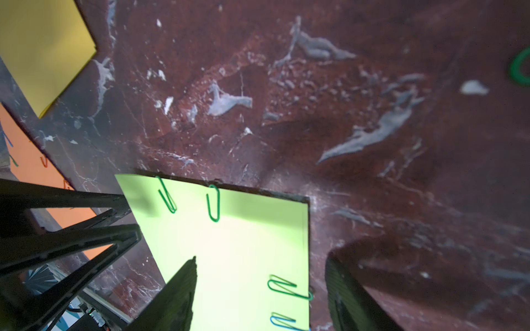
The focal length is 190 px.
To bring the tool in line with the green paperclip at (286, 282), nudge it right.
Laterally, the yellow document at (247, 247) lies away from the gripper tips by 0.4 inches left.
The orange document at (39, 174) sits 13.3 inches from the gripper's fingertips.
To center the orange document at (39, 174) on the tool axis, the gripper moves 11.7 inches left and 1.4 inches down.
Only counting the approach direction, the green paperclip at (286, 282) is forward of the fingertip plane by 0.4 inches.
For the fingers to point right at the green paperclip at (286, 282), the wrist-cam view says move down.
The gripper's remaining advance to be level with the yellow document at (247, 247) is 0.8 inches.
